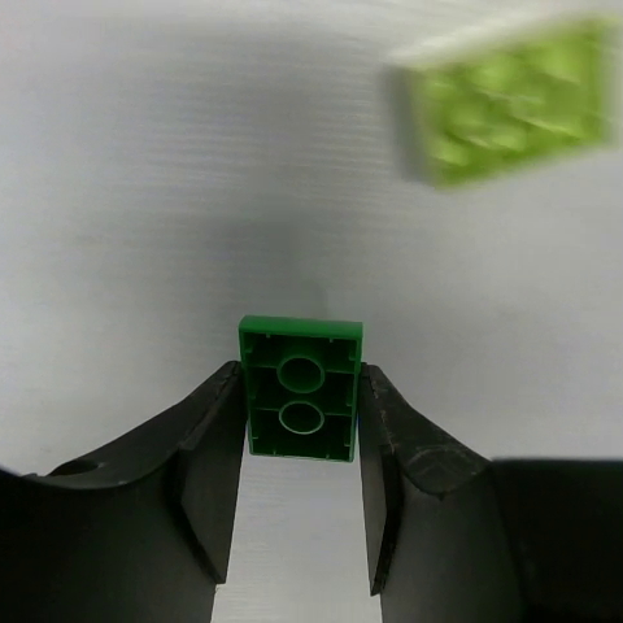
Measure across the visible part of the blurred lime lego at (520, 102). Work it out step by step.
True span: about 3.2 cm
Opposite edges: (507, 37), (533, 161)
Apparent span = sqrt((533 - 507)^2 + (161 - 37)^2) = 127 px
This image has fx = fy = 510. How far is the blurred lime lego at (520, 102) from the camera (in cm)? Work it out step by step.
Distance = focal length * true span / apparent span = 510 * 3.2 / 127 = 12.9 cm
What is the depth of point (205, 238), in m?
0.16
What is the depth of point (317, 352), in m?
0.13
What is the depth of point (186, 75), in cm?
14.0
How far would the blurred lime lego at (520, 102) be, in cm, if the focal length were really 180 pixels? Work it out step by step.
Distance = focal length * true span / apparent span = 180 * 3.2 / 127 = 4.5 cm
